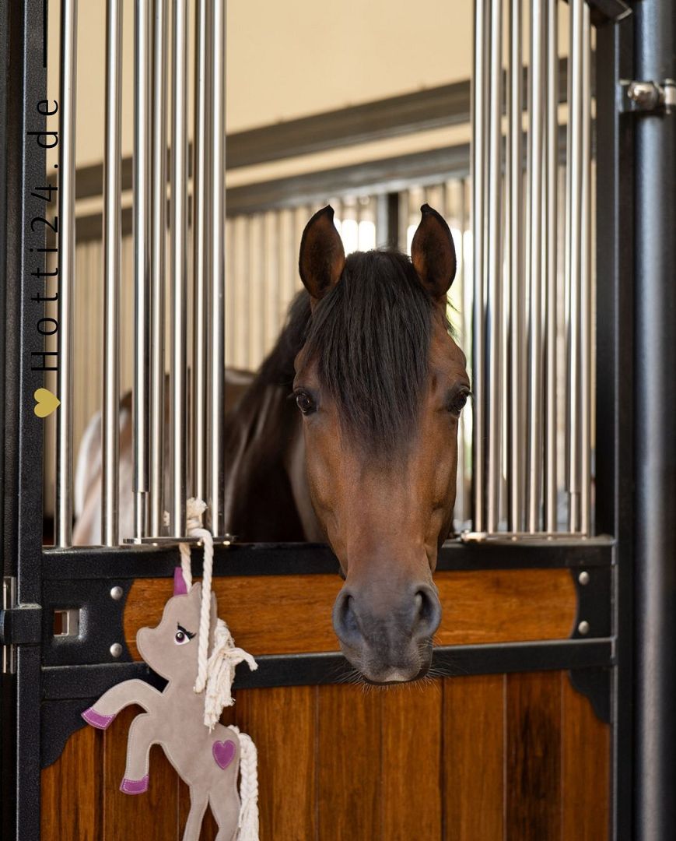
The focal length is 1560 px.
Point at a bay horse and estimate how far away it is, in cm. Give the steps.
Position in the image: (359, 437)
Edge pixels: (328, 208), (366, 679)
Size in the image = sqrt((366 - 328)^2 + (679 - 208)^2) = 473 px
Physical size ≈ 71.4 cm
Depth = focal length * physical size / size in the image = 1560 * 71.4 / 473 = 235.5 cm
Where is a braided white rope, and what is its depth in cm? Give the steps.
Position in the image: (224, 642)
Edge pixels: (192, 498), (212, 729)
Size in the image = sqrt((212 - 192)^2 + (729 - 498)^2) = 232 px
Physical size ≈ 35.2 cm
Depth = focal length * physical size / size in the image = 1560 * 35.2 / 232 = 236.7 cm
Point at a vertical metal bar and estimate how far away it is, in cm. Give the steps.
Position in the image: (583, 290)
Edge pixels: (583, 533), (588, 8)
Size in the image = sqrt((588 - 583)^2 + (533 - 8)^2) = 525 px
Physical size ≈ 96.6 cm
Depth = focal length * physical size / size in the image = 1560 * 96.6 / 525 = 287.0 cm
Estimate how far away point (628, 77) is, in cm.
297.0
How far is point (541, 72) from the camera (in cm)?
283.2
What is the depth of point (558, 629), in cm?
281.8
